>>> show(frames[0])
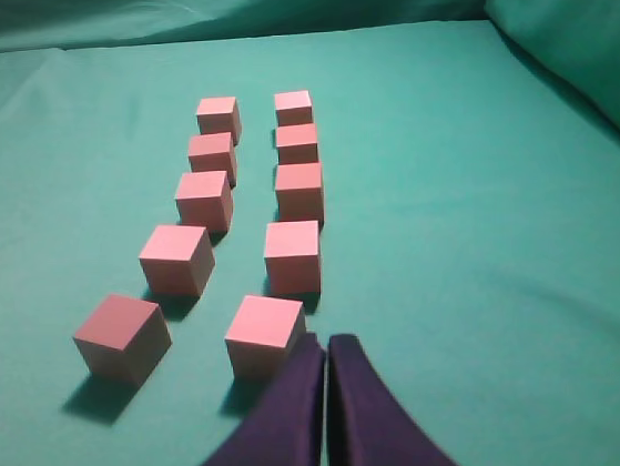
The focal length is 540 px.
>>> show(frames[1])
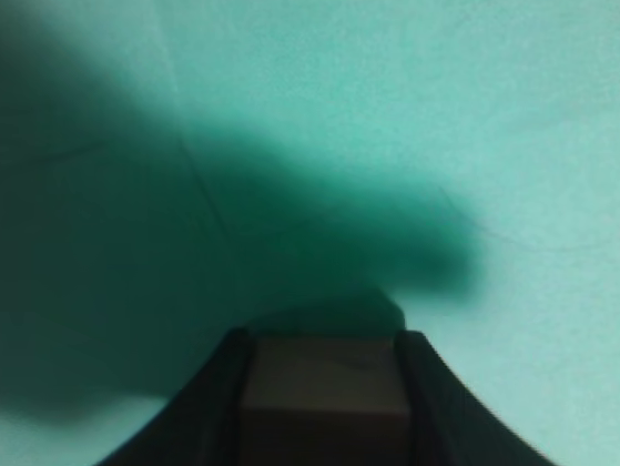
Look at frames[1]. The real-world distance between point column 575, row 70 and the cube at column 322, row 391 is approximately 3.2 inches.
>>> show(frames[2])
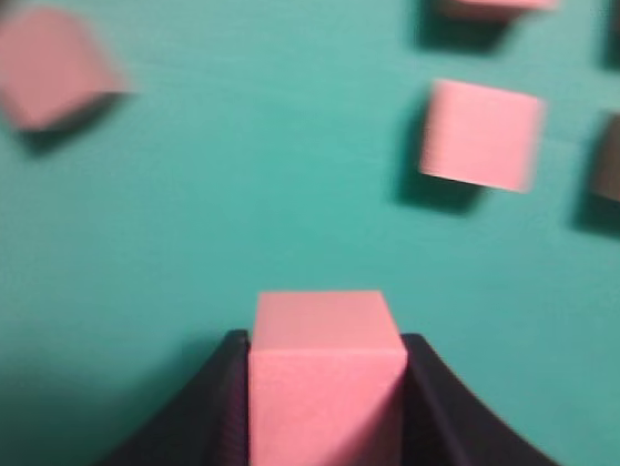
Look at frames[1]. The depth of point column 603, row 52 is 4.3 inches.
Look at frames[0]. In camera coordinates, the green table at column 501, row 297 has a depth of 12.0 inches.
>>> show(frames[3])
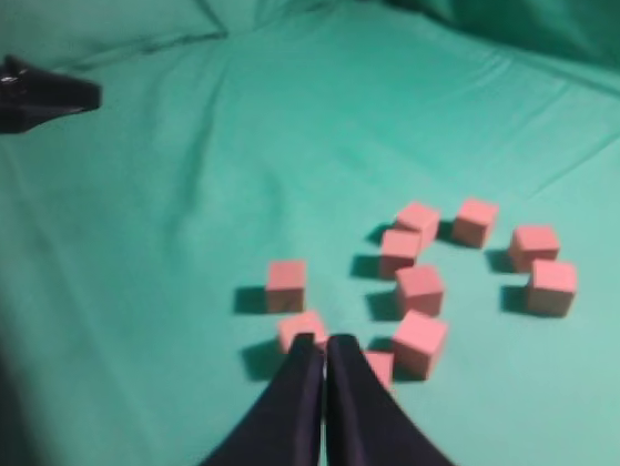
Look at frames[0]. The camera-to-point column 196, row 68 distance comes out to 23.4 inches.
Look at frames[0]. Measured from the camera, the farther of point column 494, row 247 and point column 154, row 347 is point column 494, row 247.
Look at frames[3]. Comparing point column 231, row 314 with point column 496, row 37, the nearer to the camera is point column 231, row 314.
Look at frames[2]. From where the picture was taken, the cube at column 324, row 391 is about 4.1 inches away.
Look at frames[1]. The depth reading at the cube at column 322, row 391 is 4.0 inches.
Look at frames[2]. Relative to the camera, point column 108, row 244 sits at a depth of 8.4 inches.
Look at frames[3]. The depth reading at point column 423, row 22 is 38.7 inches.
